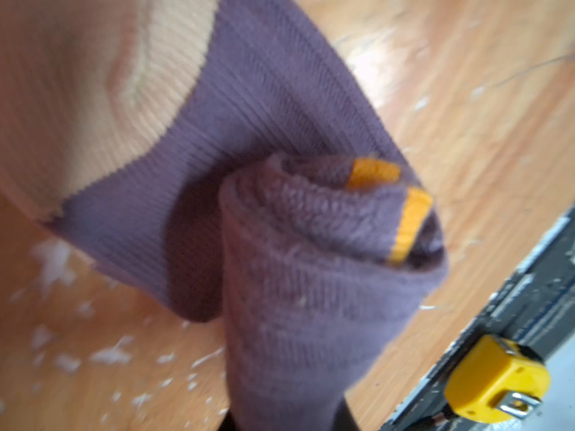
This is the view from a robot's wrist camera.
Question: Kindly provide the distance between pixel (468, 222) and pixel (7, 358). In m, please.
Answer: ~0.192 m.

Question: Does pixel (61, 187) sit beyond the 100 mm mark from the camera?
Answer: Nope.

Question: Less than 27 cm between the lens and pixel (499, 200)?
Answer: Yep.

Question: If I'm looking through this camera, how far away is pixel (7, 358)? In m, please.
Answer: ~0.087 m.

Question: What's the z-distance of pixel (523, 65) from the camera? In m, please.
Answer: ~0.086 m.

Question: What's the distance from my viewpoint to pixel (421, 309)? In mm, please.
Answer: ~135 mm.

